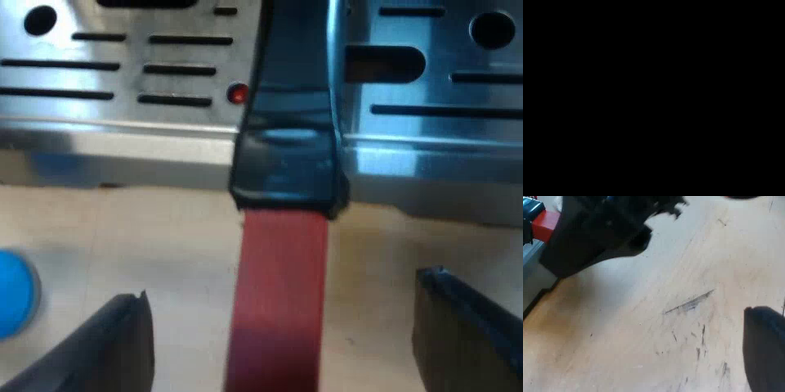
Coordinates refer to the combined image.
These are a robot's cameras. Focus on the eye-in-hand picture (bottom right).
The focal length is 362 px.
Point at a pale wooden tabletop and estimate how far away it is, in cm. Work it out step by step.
Location: (680, 296)
Edge pixels: (556, 288), (784, 288)
Apparent size = 784 - 556 = 228 px
Real size ≈ 26.2 cm
Distance from the camera = focal length · real size / apparent size = 362 · 26.2 / 228 = 41.6 cm
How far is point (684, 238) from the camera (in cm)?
48.6
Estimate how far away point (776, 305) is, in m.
0.403
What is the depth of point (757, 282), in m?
0.427
